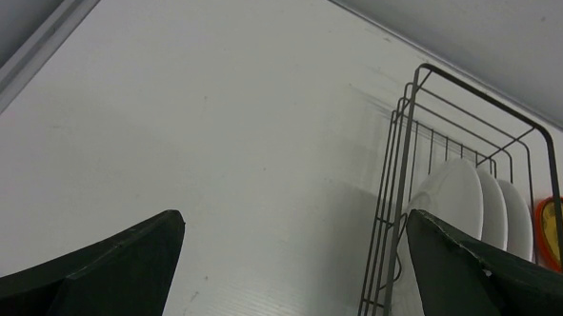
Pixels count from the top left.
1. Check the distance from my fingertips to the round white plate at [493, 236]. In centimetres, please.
about 24.2 centimetres
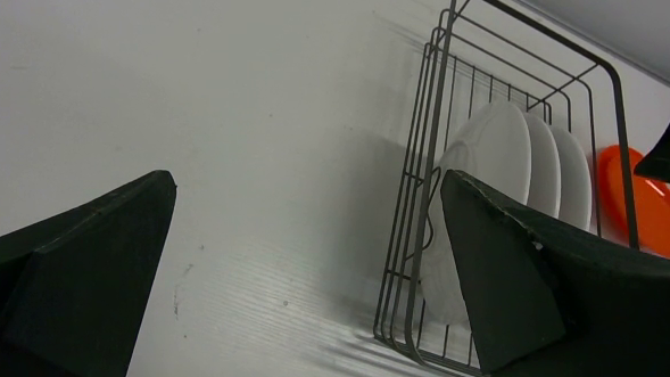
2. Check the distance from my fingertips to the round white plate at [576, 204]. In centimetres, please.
about 25.4 centimetres
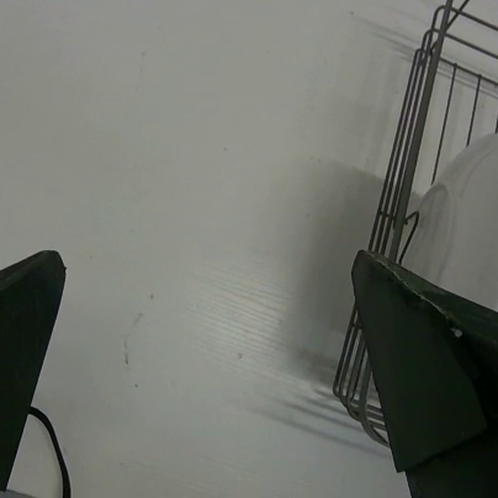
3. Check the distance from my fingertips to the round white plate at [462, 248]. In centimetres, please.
about 21.7 centimetres
